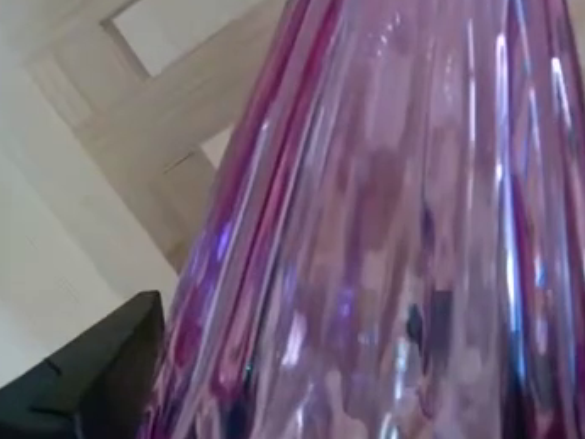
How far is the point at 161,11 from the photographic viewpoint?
0.253m

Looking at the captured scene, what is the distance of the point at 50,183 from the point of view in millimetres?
265

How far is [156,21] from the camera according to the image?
0.254 m

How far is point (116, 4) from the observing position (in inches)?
9.89

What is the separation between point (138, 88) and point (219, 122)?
0.133 feet

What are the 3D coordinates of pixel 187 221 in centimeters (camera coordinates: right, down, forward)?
(-5.2, 0.1, 27.3)

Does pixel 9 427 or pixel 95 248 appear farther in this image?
pixel 95 248

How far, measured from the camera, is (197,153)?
267 mm

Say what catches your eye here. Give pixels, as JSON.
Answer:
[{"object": "twisted pink vase", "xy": [390, 260]}]

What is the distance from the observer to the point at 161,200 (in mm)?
270

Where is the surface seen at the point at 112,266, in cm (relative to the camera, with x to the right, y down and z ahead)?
(-9.0, 2.4, 27.5)

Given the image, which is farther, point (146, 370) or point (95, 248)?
point (95, 248)

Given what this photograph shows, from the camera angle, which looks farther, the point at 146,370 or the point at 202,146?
the point at 202,146

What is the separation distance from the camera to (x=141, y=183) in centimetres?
26.8

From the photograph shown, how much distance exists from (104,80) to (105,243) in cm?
7.8

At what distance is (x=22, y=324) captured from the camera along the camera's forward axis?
27.8cm

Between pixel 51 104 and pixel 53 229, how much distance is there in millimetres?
60

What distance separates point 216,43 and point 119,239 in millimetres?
106
